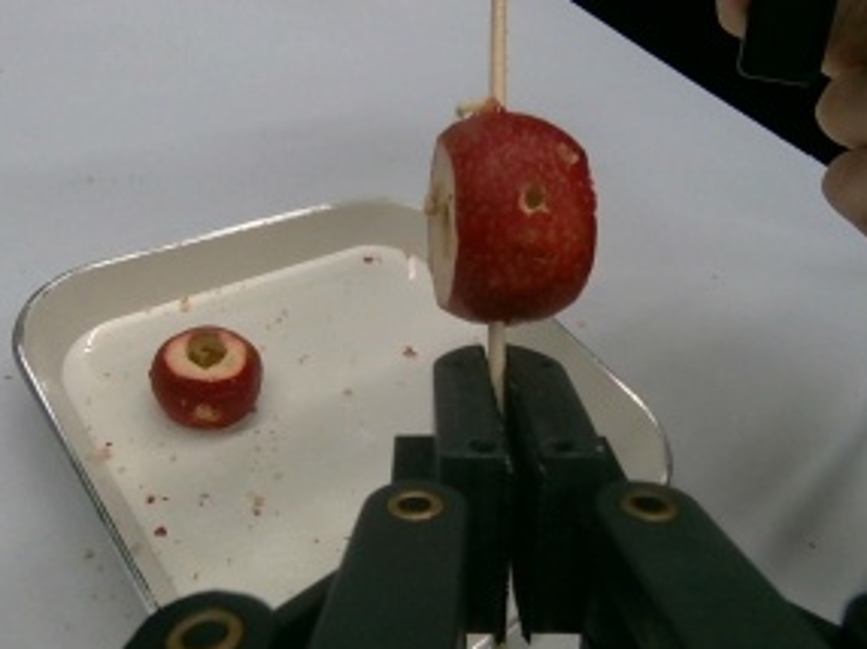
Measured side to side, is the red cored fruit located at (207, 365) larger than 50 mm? no
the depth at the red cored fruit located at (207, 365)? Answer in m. about 0.177 m
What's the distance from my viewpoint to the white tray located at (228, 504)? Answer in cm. about 16.9 cm
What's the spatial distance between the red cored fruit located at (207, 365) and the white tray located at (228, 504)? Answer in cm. about 3.8 cm
